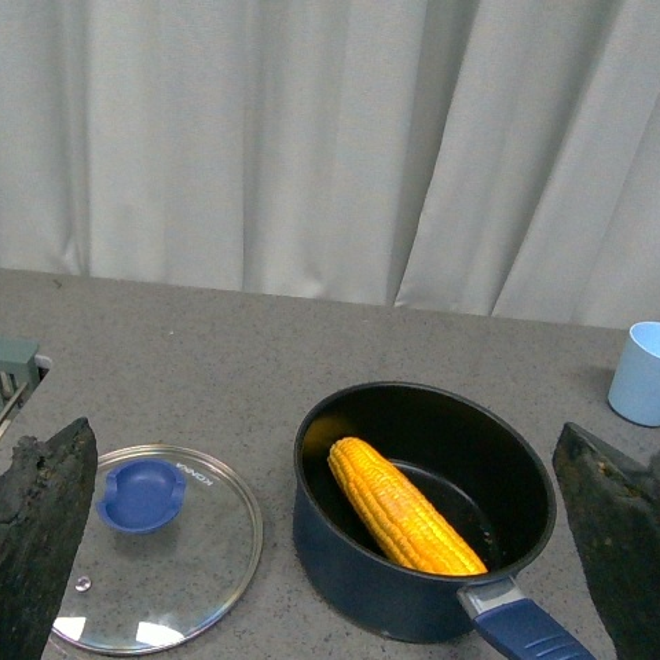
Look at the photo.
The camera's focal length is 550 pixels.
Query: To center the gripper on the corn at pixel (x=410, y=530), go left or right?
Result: right
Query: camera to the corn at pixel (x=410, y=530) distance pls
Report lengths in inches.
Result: 13.6
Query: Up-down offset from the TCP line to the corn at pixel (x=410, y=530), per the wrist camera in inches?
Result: 8.3 down
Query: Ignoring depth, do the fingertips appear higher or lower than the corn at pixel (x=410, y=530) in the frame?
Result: higher
